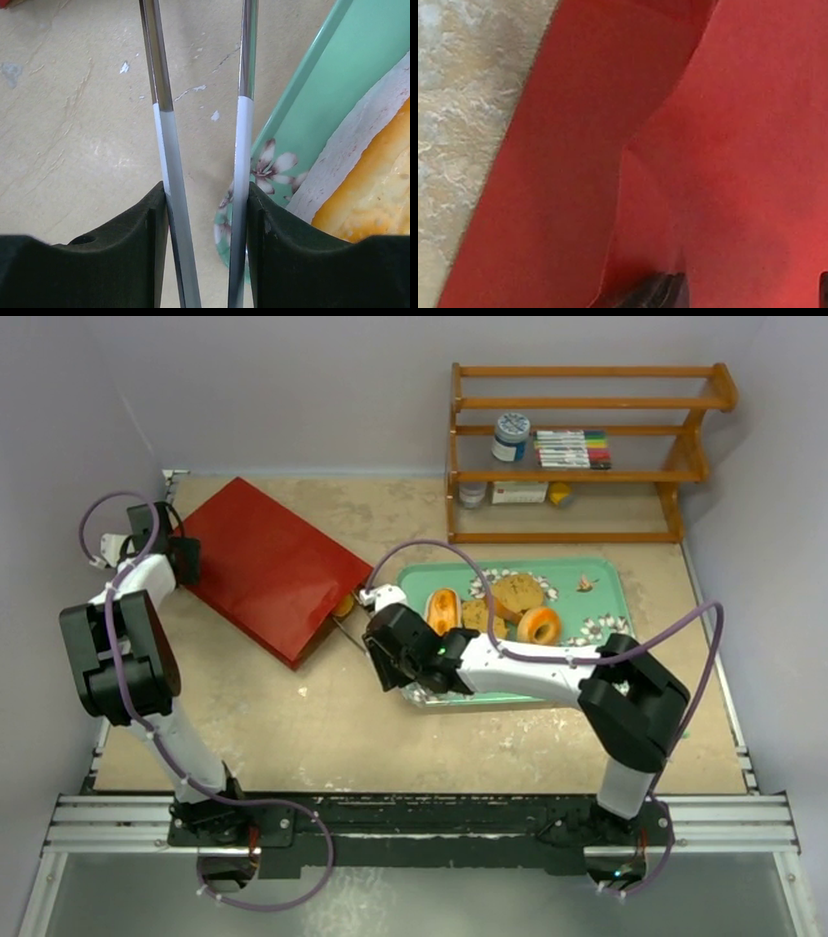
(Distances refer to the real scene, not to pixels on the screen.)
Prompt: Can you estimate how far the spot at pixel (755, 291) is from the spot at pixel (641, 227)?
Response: about 4.0 cm

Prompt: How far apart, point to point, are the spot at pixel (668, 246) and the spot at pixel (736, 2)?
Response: about 5.8 cm

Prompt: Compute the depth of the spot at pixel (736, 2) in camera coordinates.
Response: about 14.1 cm

